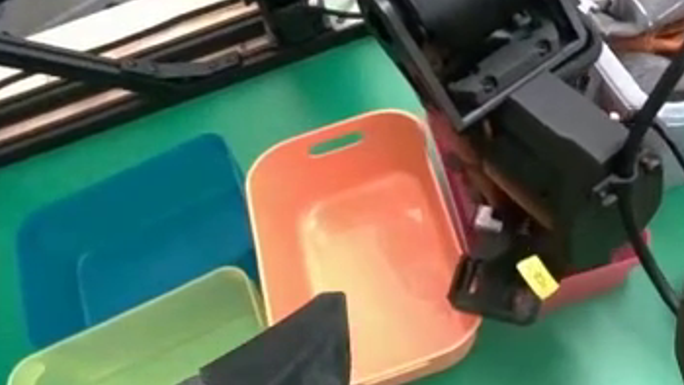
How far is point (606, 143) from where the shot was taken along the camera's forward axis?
0.801 feet

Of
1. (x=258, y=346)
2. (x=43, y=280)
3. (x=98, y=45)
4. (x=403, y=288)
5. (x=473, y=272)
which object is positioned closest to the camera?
(x=258, y=346)

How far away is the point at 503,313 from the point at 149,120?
0.458 metres

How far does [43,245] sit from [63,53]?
0.172 meters

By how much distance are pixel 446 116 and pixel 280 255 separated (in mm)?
287

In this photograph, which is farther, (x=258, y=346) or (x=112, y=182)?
(x=112, y=182)

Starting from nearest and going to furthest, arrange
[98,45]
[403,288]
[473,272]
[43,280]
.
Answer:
[473,272] → [403,288] → [43,280] → [98,45]

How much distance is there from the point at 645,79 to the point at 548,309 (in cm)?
18.8

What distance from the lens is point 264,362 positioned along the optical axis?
0.262 ft

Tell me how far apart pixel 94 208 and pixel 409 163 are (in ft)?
0.949

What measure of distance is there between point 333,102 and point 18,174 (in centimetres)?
32.4

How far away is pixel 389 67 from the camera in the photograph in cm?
63.8

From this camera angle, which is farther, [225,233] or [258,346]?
[225,233]

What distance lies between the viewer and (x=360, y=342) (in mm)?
502

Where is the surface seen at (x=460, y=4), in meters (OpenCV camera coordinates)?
(0.049, -0.077, 0.258)

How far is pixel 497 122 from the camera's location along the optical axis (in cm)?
28.4

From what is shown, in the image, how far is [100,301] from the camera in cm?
59.3

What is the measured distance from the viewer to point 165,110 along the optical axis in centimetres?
69.0

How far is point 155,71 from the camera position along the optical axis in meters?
0.655

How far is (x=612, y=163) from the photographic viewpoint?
0.245 m

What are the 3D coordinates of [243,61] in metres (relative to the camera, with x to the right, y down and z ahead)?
(-0.096, -0.132, 0.673)

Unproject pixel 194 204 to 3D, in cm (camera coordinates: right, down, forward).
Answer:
(-13.2, 1.1, 61.9)

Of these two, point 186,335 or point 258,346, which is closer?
point 258,346
